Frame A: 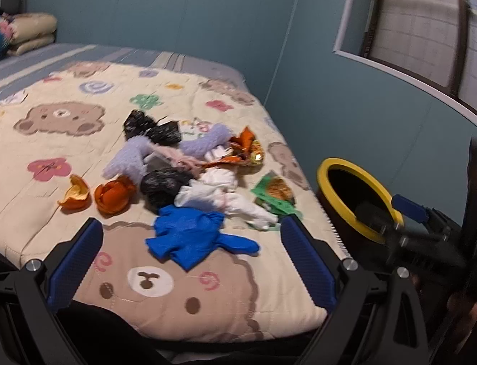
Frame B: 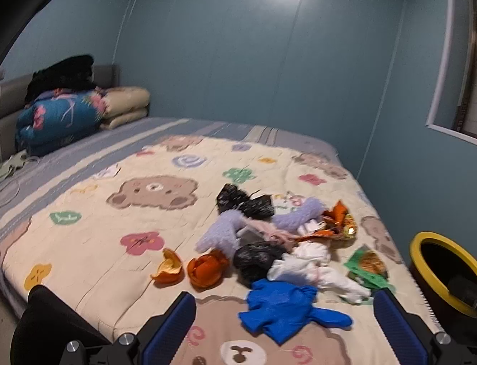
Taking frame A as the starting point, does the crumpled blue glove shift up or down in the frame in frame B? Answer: down
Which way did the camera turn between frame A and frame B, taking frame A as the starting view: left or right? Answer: left
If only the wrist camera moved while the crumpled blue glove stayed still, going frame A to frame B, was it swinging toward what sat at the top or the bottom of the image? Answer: the top
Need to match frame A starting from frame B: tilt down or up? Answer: down
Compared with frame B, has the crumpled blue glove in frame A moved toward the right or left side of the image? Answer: left
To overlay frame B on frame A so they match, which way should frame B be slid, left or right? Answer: left
